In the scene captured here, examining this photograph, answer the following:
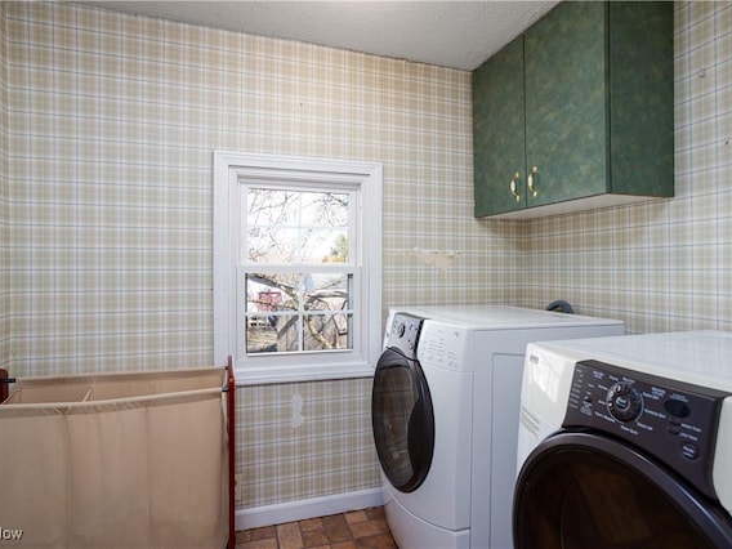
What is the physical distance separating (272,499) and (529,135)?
2131 millimetres

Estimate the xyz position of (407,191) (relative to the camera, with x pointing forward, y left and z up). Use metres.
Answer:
(2.23, -0.23, 0.45)

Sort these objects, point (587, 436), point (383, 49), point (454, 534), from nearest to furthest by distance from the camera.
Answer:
point (587, 436)
point (454, 534)
point (383, 49)

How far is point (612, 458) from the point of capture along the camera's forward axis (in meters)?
0.74

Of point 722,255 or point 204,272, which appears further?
point 204,272

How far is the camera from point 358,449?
215 cm

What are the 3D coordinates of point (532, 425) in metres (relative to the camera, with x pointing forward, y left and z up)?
(0.97, -0.39, -0.36)

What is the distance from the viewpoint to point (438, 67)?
2.29 metres

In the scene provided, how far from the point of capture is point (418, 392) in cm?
153

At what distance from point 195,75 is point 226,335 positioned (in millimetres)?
1236

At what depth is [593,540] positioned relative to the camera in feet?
2.86

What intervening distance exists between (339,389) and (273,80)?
1.59 metres

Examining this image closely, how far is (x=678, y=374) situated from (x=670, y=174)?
3.88 feet

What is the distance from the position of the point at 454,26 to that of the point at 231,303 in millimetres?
1683

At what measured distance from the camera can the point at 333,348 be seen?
220cm

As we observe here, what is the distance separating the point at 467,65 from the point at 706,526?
2.28 meters

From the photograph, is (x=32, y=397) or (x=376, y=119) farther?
(x=376, y=119)

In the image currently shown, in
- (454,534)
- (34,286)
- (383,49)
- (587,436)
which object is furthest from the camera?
(383,49)

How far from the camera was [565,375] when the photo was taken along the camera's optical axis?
0.90 meters

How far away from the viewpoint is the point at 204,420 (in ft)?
4.76

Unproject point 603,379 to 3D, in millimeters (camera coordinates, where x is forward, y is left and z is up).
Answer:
(813, -471, -208)

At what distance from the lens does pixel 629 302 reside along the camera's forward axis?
1.78 metres
